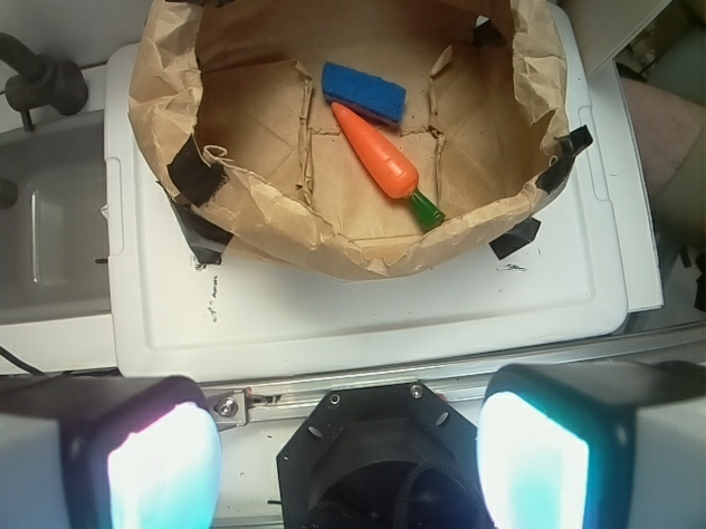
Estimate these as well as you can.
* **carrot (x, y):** <377, 154>
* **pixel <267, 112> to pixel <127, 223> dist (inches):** 5.8
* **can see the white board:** yes
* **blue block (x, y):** <363, 92>
